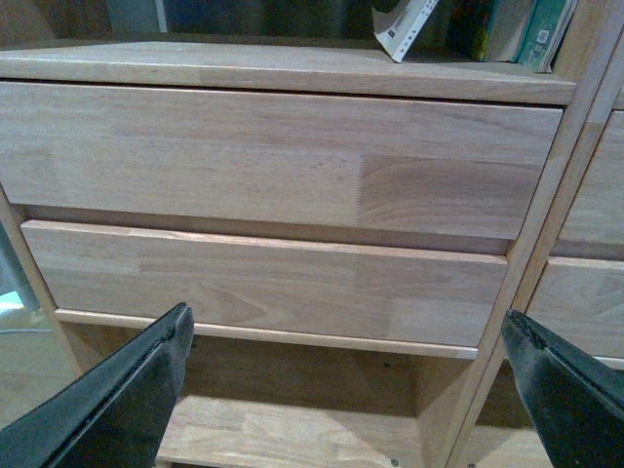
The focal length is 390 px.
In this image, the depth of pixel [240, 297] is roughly 0.478 meters.
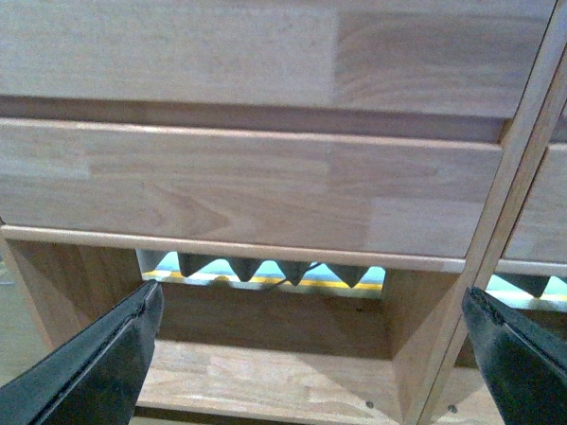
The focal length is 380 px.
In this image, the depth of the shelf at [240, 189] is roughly 0.407 meters.
